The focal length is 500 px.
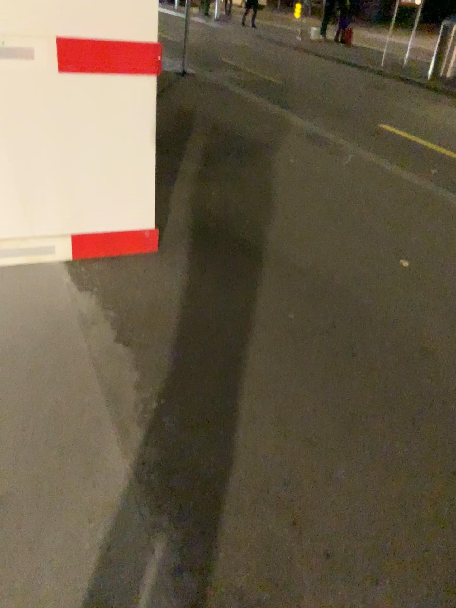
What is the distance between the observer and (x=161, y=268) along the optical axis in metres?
2.77

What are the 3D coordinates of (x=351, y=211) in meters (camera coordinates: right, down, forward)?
(1.01, -0.70, 4.06)

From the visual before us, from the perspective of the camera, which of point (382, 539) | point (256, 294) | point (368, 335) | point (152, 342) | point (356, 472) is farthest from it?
point (256, 294)

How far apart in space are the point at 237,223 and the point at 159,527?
236cm

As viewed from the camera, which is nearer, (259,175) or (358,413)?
(358,413)

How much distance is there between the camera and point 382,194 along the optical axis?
4488 mm

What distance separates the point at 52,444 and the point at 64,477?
0.49 feet

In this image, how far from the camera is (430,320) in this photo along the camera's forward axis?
2.66 metres

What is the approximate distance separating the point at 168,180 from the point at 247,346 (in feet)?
7.78

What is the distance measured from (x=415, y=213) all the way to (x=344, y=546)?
3.29 meters

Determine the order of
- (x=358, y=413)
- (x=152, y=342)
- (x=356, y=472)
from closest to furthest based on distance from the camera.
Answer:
(x=356, y=472), (x=358, y=413), (x=152, y=342)

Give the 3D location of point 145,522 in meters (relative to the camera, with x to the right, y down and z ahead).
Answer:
(-0.24, 0.66, 1.47)

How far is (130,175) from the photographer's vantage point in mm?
2771

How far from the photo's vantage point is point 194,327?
7.67 ft

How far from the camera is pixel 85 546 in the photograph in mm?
1398

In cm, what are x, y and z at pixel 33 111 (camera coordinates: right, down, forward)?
(-92, -88, 238)

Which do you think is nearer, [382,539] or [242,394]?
[382,539]

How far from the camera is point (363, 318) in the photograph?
8.54 ft

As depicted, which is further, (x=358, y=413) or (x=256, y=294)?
(x=256, y=294)

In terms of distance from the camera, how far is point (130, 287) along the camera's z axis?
2551 mm

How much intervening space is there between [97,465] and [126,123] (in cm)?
175

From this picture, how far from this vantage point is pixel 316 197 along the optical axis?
167 inches

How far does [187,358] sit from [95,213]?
111 cm
